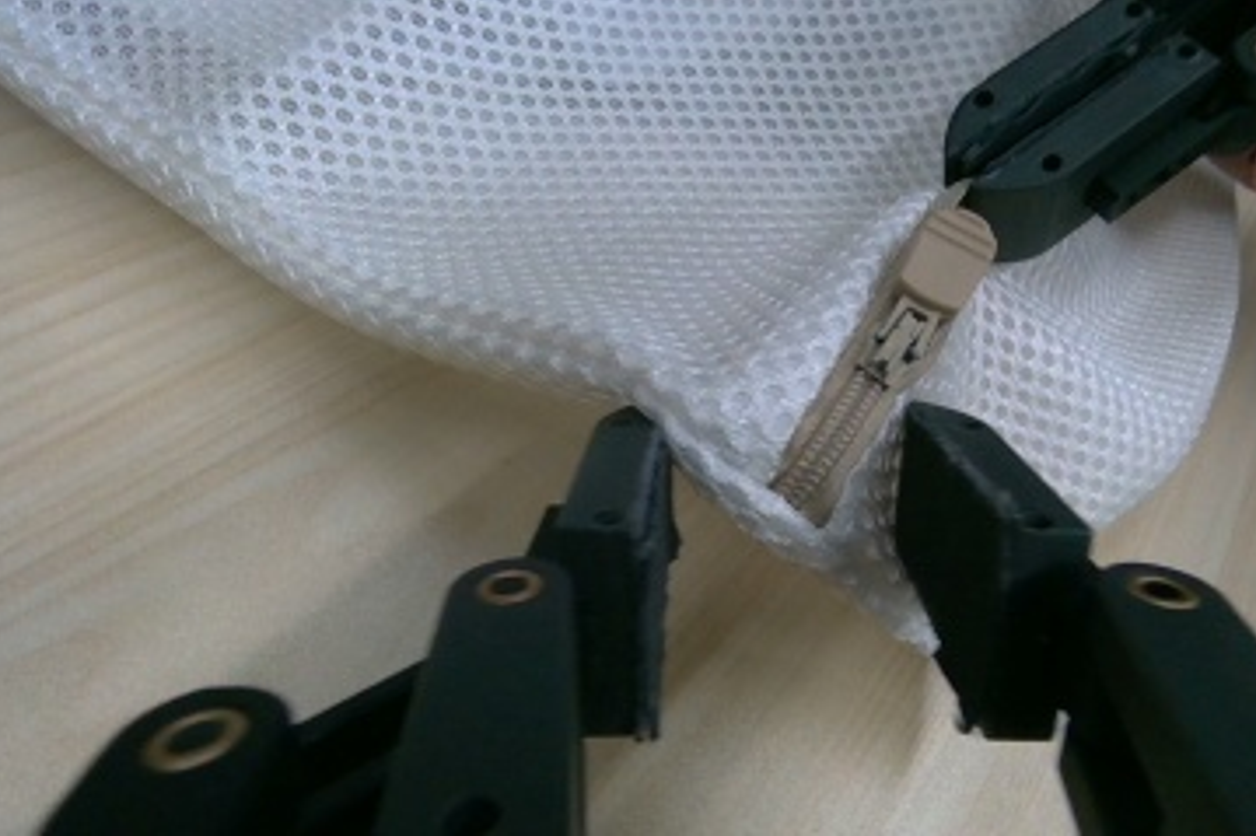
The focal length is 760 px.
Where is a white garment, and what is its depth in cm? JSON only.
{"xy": [589, 190], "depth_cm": 16.3}
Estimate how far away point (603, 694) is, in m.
0.08
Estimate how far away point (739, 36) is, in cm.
17.8
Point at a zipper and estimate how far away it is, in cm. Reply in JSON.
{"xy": [946, 260], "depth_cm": 9.9}
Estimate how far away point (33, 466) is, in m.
0.12
